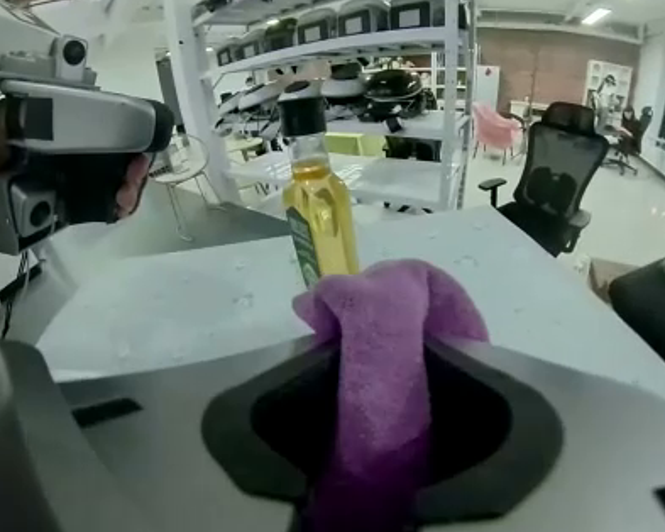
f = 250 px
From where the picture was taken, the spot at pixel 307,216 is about 19 centimetres away.
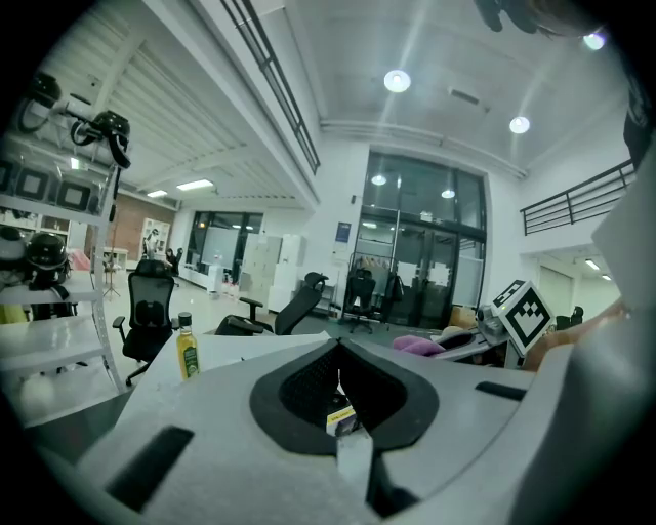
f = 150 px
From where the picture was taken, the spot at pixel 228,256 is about 408 centimetres away.
